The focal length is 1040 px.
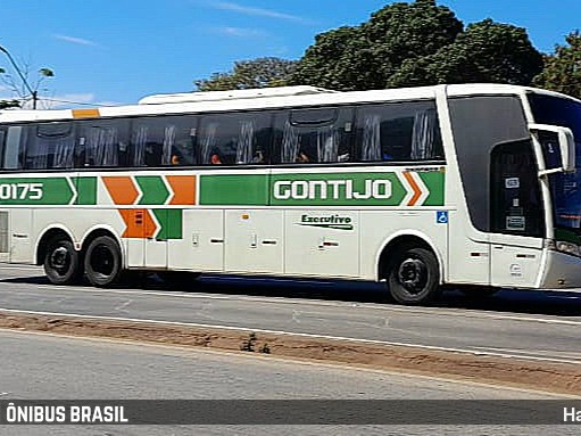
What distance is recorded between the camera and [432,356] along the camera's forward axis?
10340 millimetres

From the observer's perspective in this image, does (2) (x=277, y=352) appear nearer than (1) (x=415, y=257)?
Yes

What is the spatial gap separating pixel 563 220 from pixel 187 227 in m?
7.31

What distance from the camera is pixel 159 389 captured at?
8.99 m

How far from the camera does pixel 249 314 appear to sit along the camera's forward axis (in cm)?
1543

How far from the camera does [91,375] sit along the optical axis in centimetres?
976

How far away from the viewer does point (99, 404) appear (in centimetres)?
835

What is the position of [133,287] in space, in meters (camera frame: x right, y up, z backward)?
(-3.16, -1.40, -20.94)

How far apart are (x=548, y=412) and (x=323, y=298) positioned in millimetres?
10682

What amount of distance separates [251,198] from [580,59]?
21.0 metres

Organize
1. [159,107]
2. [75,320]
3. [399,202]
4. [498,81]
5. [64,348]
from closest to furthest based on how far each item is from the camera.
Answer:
[64,348], [75,320], [399,202], [159,107], [498,81]

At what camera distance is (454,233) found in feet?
53.1

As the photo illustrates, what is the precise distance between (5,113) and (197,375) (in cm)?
1394

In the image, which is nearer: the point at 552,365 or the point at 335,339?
the point at 552,365

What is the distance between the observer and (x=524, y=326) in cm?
1412

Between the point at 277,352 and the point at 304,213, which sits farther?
the point at 304,213

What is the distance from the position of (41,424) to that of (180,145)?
12060 millimetres

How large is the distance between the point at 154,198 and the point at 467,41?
25167 mm

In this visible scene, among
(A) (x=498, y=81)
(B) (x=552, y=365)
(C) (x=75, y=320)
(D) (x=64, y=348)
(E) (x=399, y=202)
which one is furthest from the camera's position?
(A) (x=498, y=81)

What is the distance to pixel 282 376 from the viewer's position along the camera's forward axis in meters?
9.71

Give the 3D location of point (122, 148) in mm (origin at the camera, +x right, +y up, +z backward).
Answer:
(-3272, 1349, -20238)

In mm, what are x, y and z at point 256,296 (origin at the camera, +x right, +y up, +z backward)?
(-619, -1426, -18837)

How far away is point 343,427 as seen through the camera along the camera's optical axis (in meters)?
7.57
